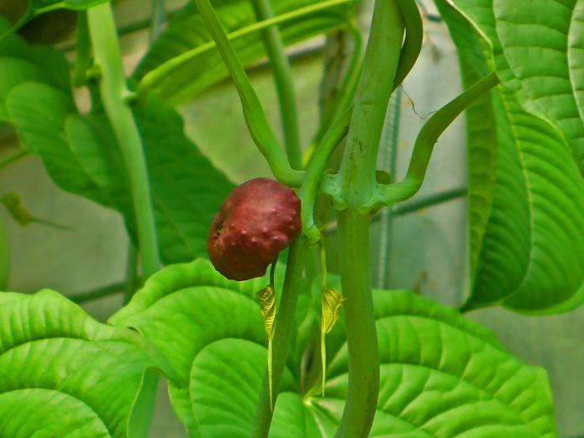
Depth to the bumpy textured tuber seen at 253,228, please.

20.8 inches.

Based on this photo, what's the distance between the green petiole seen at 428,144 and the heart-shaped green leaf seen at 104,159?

13.5 inches.

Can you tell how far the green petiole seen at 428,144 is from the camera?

21.7 inches.

